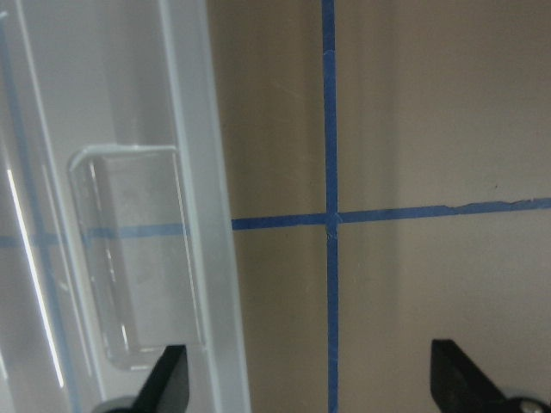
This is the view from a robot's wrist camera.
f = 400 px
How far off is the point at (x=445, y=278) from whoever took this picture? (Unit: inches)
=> I'd say 15 inches.
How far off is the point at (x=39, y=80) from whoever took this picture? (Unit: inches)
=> I'd say 12 inches.
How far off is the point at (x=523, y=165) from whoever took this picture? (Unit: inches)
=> I'd say 14 inches.
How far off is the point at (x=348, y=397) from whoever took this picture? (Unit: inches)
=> I'd say 16 inches.
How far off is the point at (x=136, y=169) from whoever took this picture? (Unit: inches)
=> I'd say 13 inches.
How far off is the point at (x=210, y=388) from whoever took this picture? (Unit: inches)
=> I'd say 15 inches.
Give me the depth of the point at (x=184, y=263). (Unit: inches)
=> About 14 inches from the camera.
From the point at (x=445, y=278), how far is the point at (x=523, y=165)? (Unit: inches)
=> Roughly 5 inches in a straight line.
